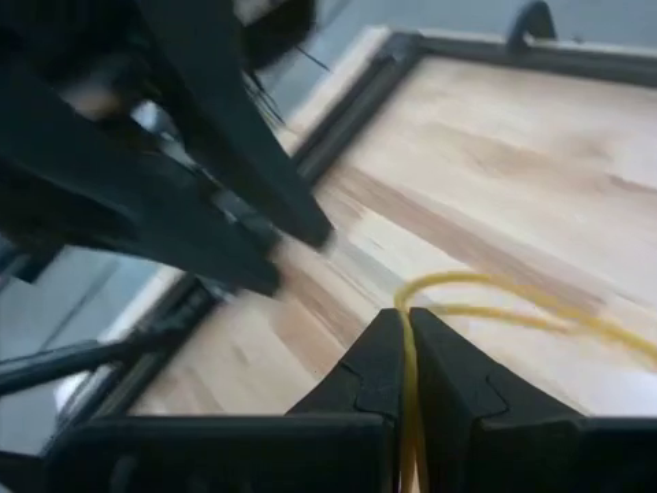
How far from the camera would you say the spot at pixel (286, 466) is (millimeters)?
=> About 36 mm.
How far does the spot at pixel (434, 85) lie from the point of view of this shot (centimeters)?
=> About 56 cm.
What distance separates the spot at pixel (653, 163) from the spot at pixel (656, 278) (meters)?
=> About 0.10 m.
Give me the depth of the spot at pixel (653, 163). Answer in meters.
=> About 0.34 m.
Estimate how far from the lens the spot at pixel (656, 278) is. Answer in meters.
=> About 0.30 m.
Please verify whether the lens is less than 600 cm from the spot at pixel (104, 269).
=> Yes.
